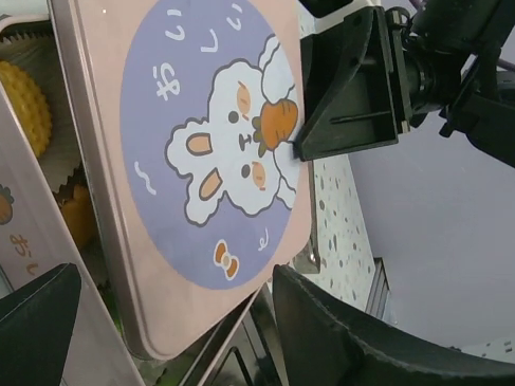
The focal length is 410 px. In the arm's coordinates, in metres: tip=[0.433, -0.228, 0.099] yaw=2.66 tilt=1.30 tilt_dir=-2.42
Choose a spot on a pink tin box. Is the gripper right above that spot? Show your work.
Pink tin box: pixel (163, 62)
Going straight down, the gripper lands at: (117, 277)
Gap right in the image ≈ 0.004 m
Gap up in the image ≈ 0.094 m
Image right, in the arm's axes = (cos(yaw), sin(yaw)) = (cos(2.66), sin(2.66)) = (-0.886, 0.463)
Image up, in the arm's axes = (-sin(yaw), cos(yaw)) = (-0.463, -0.886)
Move = gap right × image right + gap up × image up = 0.004 × (-0.886, 0.463) + 0.094 × (-0.463, -0.886) = (-0.047, -0.081) m
Target = tip + move = (0.433, -0.228) + (-0.047, -0.081) = (0.386, -0.309) m
Length of the move = √((-0.047)² + (-0.081)²) = 0.094 m
Lined up (within 0.02 m)? 0.094 ≥ 0.02, so no
